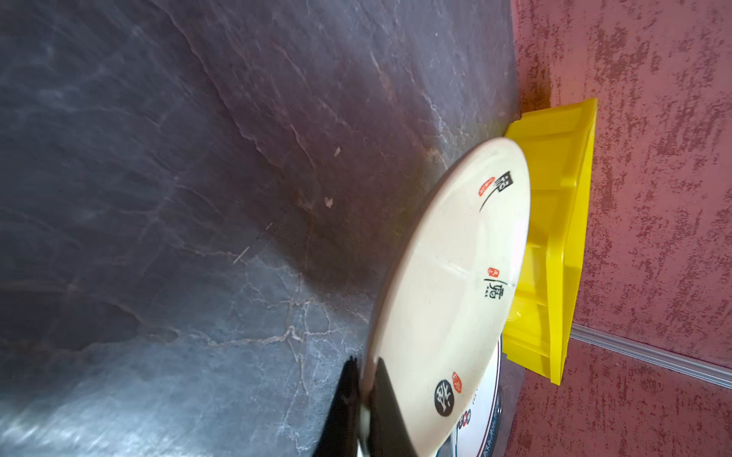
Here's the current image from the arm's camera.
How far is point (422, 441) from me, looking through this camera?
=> Somewhere near 12.7 cm.
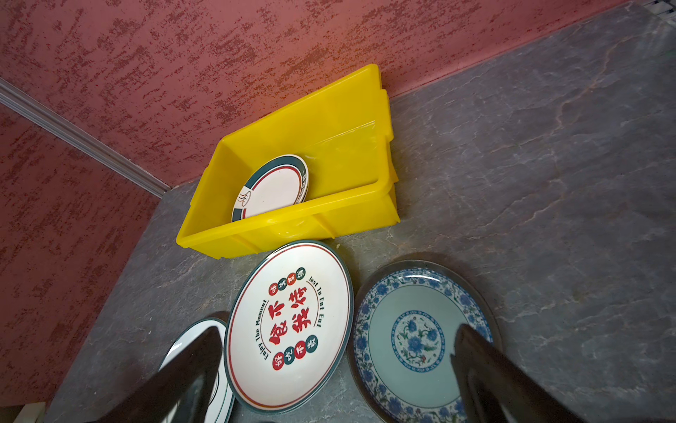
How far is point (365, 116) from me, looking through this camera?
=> Somewhere near 44.6 cm.
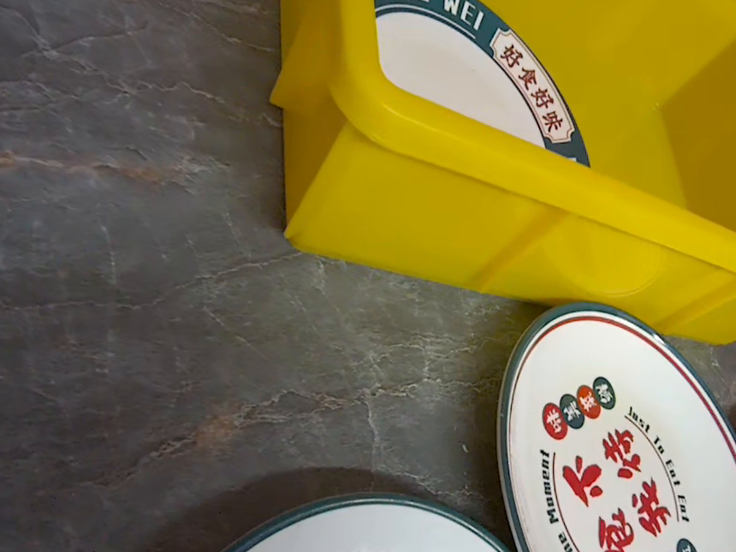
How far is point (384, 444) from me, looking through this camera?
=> Somewhere near 24.2 cm.
